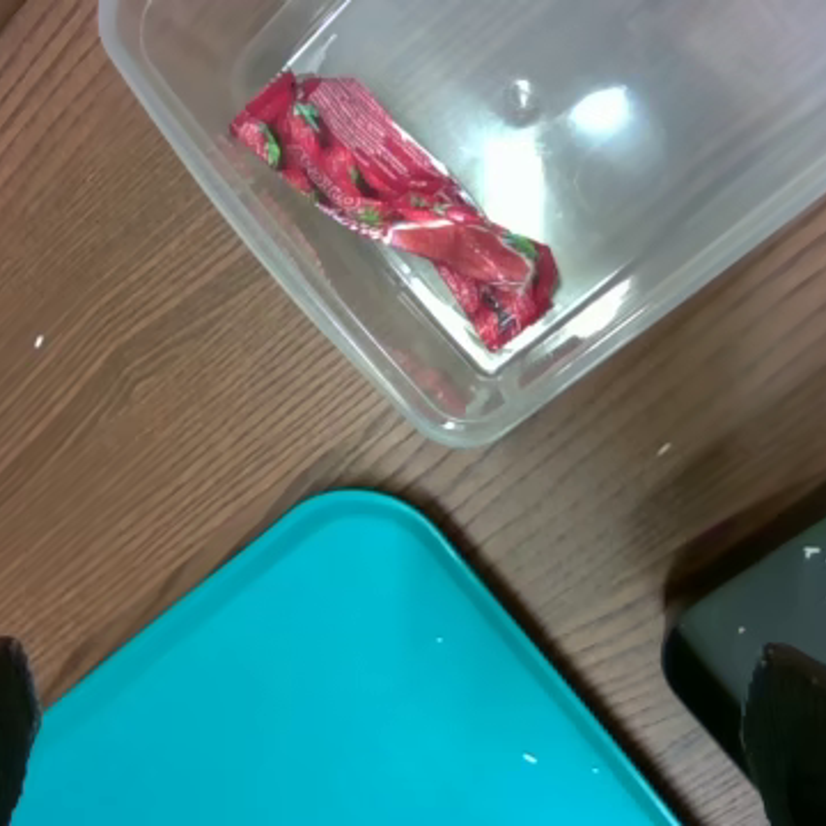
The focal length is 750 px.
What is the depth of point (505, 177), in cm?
30.4
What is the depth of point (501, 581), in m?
0.331
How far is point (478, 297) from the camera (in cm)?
29.5
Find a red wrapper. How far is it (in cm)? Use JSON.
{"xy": [393, 207], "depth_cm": 28.0}
